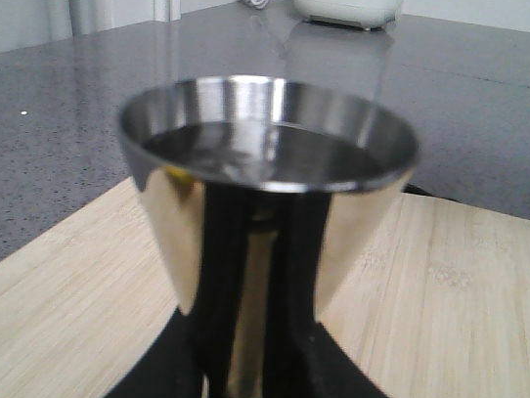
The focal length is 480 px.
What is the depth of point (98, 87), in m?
0.504
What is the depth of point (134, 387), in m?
0.070
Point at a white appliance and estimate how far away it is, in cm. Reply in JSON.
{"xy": [347, 0], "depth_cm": 89.8}
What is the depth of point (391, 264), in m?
0.244
